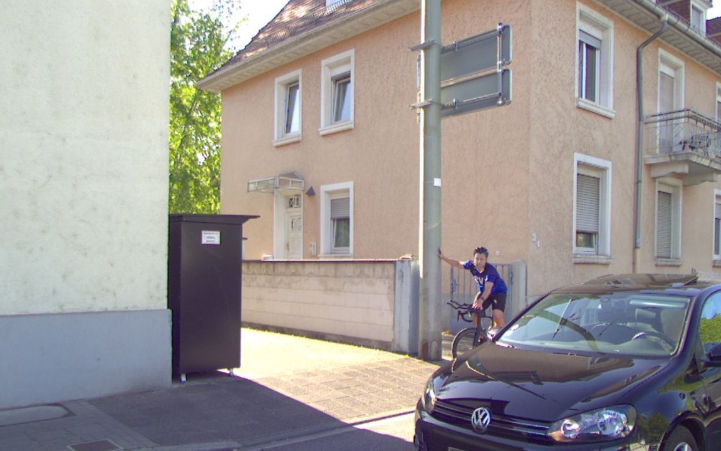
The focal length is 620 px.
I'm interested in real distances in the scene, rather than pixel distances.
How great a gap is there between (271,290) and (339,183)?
4610mm

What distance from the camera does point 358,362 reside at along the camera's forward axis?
28.8ft

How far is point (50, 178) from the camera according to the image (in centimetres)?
626

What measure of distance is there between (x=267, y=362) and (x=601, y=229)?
9386mm

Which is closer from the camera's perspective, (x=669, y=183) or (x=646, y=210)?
(x=646, y=210)

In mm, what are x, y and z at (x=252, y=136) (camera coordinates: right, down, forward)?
(-3439, -2696, 19603)

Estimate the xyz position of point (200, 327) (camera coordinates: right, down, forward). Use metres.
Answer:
(-1.94, 1.19, 7.35)

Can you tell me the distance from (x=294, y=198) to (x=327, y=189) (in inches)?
70.2

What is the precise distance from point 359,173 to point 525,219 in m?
4.89

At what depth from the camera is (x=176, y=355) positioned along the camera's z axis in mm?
7221

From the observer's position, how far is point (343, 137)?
1641cm

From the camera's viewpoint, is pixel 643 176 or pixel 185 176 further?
pixel 185 176

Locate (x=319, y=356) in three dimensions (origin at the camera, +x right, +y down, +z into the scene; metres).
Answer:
(-0.63, 1.88, 9.22)

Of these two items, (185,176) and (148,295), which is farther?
(185,176)

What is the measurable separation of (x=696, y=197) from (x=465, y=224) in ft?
28.2

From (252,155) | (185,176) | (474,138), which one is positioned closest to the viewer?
(474,138)

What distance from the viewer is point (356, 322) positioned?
10805mm

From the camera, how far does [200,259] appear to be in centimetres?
742

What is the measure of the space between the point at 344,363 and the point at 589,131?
840cm

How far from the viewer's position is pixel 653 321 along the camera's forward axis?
639 cm

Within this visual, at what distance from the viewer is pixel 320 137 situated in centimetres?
1716

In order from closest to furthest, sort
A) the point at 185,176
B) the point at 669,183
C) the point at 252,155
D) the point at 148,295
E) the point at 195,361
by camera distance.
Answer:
the point at 148,295 → the point at 195,361 → the point at 669,183 → the point at 252,155 → the point at 185,176

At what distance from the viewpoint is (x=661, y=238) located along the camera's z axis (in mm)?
17000
